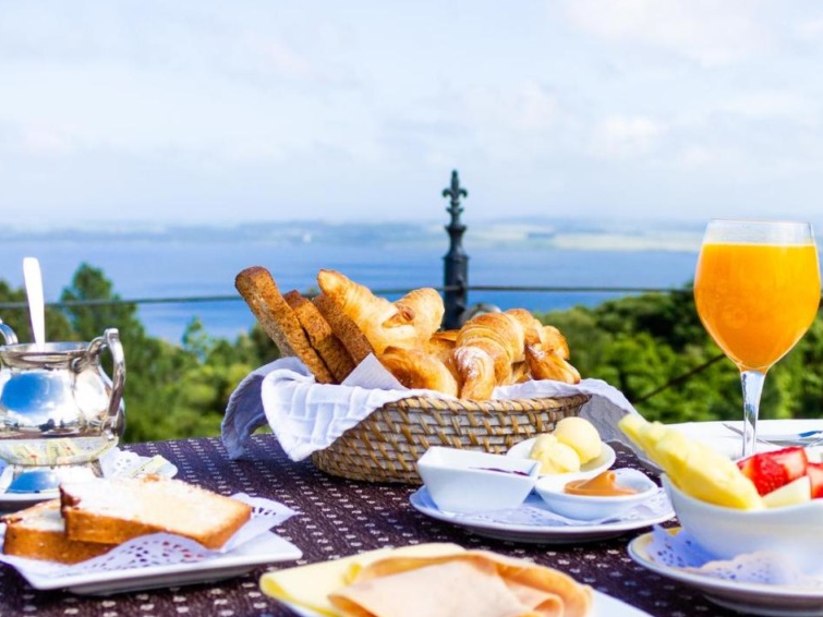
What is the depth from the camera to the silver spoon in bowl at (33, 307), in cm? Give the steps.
Edges: (30, 256), (40, 345)
Real size across the line of sight: about 8.4 cm
Size in pixels = sqrt((40 - 30)^2 + (345 - 256)^2) = 90 px
Focal length: about 1130 px
Depth = focal length * real size / size in pixels = 1130 * 8.4 / 90 = 105.5 cm
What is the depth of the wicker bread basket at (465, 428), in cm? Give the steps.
Edges: (314, 466), (588, 396)
Real size across the line of sight: about 28.4 cm
Size in pixels = sqrt((588 - 314)^2 + (466 - 396)^2) = 283 px
Depth = focal length * real size / size in pixels = 1130 * 28.4 / 283 = 113.4 cm
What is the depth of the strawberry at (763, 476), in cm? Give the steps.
Edges: (741, 472), (779, 451)
Real size across the line of sight: about 2.9 cm
Size in pixels = sqrt((779 - 741)^2 + (472 - 451)^2) = 43 px
Depth = focal length * real size / size in pixels = 1130 * 2.9 / 43 = 76.2 cm
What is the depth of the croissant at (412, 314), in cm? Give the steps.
Edges: (389, 320), (443, 320)
Real size across the line of sight: about 6.9 cm
Size in pixels = 443 - 389 = 54 px
Depth = focal length * real size / size in pixels = 1130 * 6.9 / 54 = 144.4 cm
